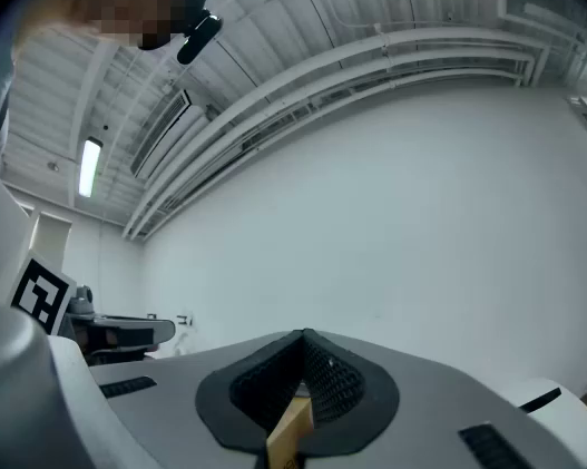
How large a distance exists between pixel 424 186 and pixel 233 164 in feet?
5.148

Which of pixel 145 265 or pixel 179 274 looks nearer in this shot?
pixel 179 274

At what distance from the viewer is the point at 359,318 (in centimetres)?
74.1

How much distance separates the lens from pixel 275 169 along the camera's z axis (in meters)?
1.390

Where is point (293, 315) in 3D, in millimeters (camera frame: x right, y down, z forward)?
(-2, 475, 913)

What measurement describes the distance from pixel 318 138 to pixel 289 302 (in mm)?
1252

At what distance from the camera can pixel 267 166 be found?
1457 mm

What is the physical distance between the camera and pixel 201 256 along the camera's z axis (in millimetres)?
1553

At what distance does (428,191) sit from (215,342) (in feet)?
5.964

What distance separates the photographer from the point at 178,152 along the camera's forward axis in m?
1.402

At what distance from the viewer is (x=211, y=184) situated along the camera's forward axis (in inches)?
67.61

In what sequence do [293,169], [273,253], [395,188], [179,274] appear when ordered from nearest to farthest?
[395,188]
[273,253]
[293,169]
[179,274]

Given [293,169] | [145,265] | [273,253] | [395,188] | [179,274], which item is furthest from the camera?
[145,265]

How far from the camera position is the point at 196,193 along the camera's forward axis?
180.5cm

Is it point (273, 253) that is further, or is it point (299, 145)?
point (299, 145)

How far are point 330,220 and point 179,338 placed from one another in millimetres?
1887

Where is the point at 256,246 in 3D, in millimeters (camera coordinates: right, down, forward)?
(-270, 88, 1218)

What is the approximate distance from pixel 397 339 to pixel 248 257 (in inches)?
41.91

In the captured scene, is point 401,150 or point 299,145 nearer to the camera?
point 401,150

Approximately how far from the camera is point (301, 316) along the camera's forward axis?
890 millimetres

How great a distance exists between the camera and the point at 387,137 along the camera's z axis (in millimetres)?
979

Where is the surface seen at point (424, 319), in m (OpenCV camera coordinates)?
(0.601, 0.378, 0.586)

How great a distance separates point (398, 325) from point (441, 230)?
20.47 inches
